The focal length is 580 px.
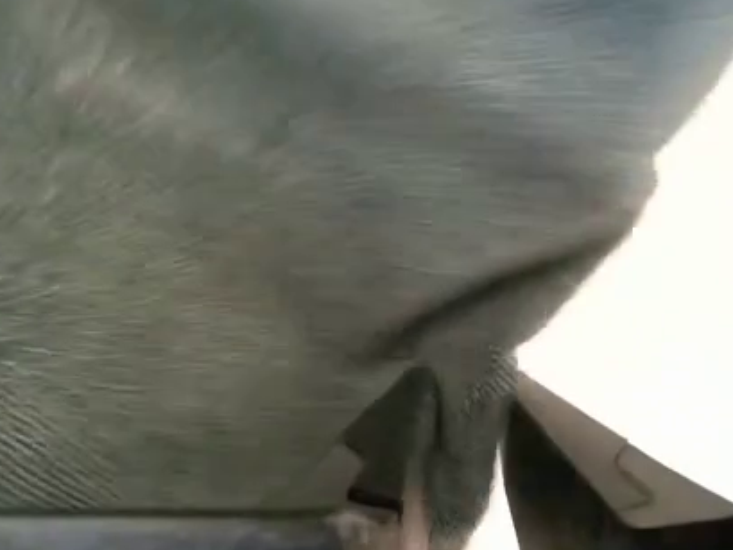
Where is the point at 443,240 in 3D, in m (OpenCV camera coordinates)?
(0.018, -0.008, 0.137)

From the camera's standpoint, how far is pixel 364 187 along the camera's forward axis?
0.441ft

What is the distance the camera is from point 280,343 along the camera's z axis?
128mm

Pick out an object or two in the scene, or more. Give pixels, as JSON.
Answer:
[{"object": "garment", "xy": [457, 373]}]

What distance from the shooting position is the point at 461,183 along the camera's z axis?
0.140 meters

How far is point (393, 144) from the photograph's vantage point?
0.136 metres

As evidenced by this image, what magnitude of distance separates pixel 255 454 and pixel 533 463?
66 millimetres

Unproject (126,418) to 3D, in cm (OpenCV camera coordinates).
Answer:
(-4.7, 2.8, 11.6)

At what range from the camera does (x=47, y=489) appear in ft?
0.363

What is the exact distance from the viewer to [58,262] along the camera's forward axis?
11.5 centimetres

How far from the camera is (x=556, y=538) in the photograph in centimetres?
6.9

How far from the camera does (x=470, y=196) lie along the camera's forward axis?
140 millimetres

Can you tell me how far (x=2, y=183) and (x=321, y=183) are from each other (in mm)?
61

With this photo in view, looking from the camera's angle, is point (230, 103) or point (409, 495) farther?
point (230, 103)

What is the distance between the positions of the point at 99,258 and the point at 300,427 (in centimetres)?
5.3

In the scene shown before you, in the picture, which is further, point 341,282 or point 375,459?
point 341,282
